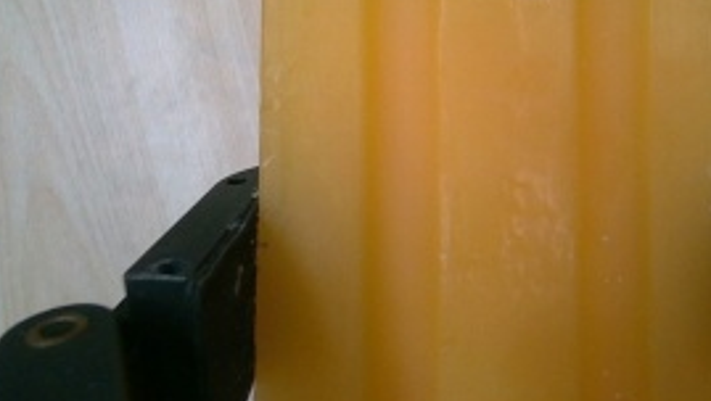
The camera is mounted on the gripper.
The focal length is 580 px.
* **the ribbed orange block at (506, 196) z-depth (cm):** 7.2
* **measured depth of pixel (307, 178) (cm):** 7.7
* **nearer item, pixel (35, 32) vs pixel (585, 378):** pixel (585, 378)
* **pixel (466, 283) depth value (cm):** 7.3
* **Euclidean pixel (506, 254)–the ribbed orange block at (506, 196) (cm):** 0.7
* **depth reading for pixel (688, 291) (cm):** 7.2
